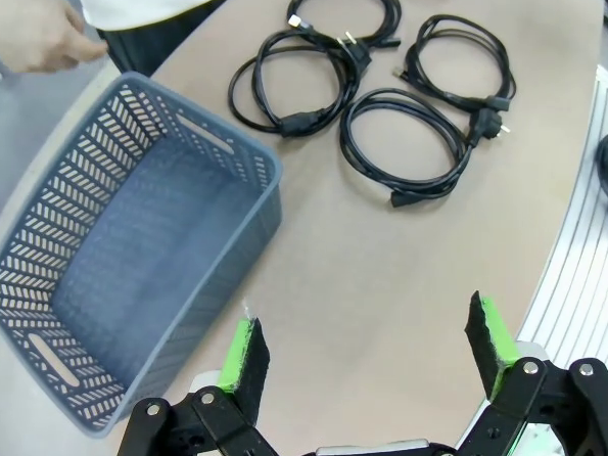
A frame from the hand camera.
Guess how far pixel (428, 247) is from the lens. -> Maybe 40.8 cm.
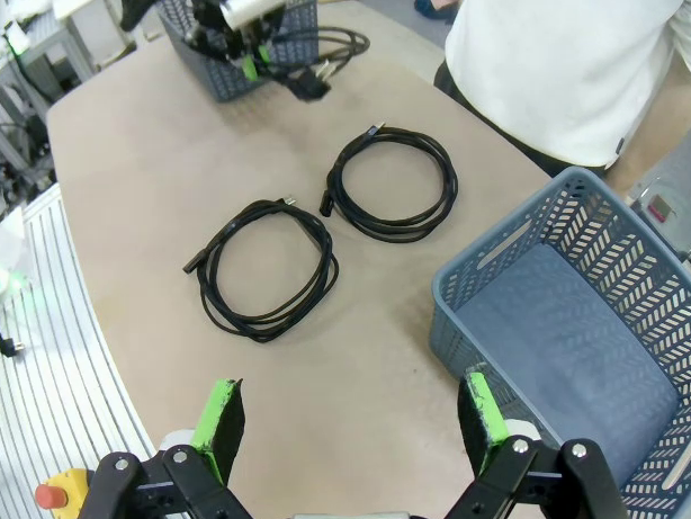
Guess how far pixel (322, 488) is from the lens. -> Maybe 35.0 cm.
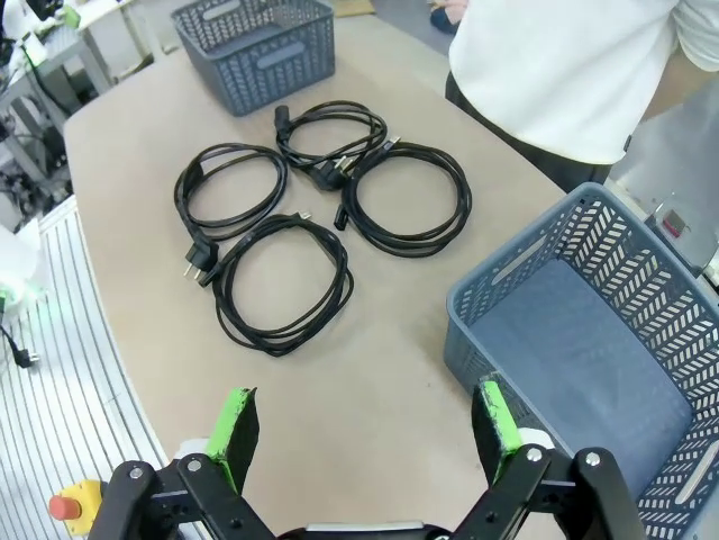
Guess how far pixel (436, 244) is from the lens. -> Maybe 46.4 cm.
